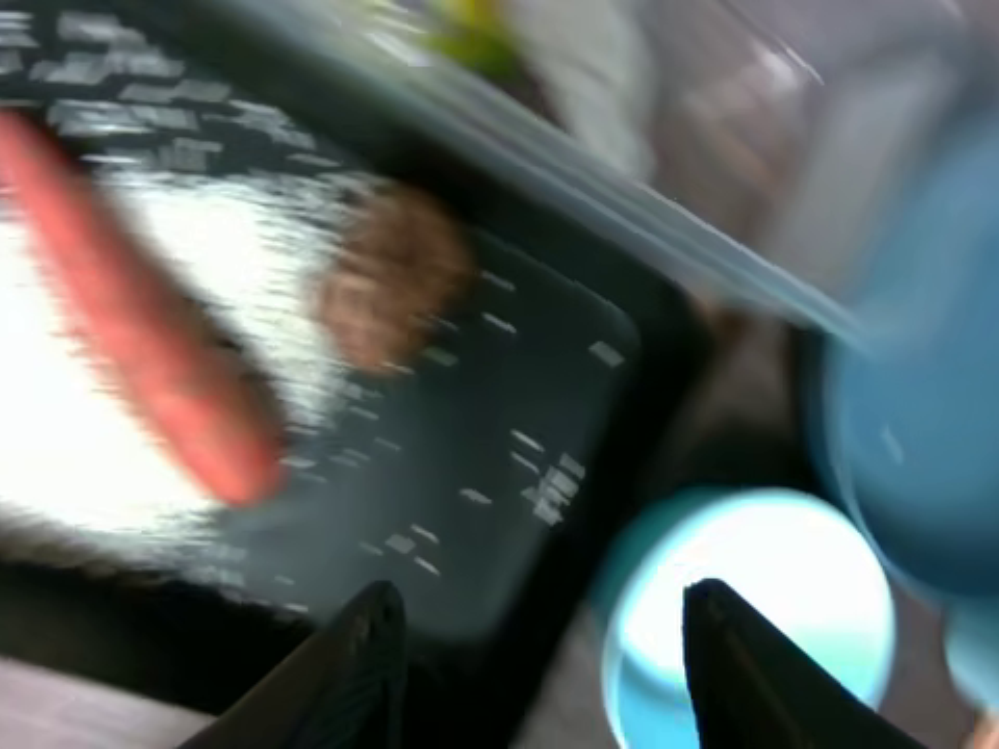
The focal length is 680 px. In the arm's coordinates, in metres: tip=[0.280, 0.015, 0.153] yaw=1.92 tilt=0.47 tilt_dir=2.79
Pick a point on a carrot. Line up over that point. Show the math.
Carrot: at (138, 313)
Going straight down, the gripper lands at: (403, 423)
Offset right in the picture ≈ -0.082 m
Offset up in the picture ≈ 0.040 m
Picture right, in the arm's axes = (cos(yaw), sin(yaw)) = (cos(1.92), sin(1.92)) = (-0.342, 0.940)
Picture up, in the arm's axes = (-sin(yaw), cos(yaw)) = (-0.940, -0.342)
Move = offset right × picture right + offset up × picture up = -0.082 × (-0.342, 0.940) + 0.040 × (-0.940, -0.342) = (-0.010, -0.091) m
Target = tip + move = (0.280, 0.015) + (-0.010, -0.091) = (0.270, -0.076) m
Distance to move = √((-0.010)² + (-0.091)²) = 0.092 m
Lined up before moving (within 0.02 m)? 0.092 ≥ 0.02, so no
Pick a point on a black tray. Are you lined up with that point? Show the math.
Black tray: at (573, 342)
Going straight down, the gripper lands at: (403, 423)
Offset right in the picture ≈ 0.065 m
Offset up in the picture ≈ 0.030 m
Picture right, in the arm's axes = (cos(yaw), sin(yaw)) = (cos(1.92), sin(1.92)) = (-0.342, 0.940)
Picture up, in the arm's axes = (-sin(yaw), cos(yaw)) = (-0.940, -0.342)
Move = offset right × picture right + offset up × picture up = 0.065 × (-0.342, 0.940) + 0.030 × (-0.940, -0.342) = (-0.050, 0.051) m
Target = tip + move = (0.280, 0.015) + (-0.050, 0.051) = (0.230, 0.066) m
Distance to move = √((-0.050)² + 0.051²) = 0.071 m
Lined up (within 0.02 m)? 0.071 ≥ 0.02, so no
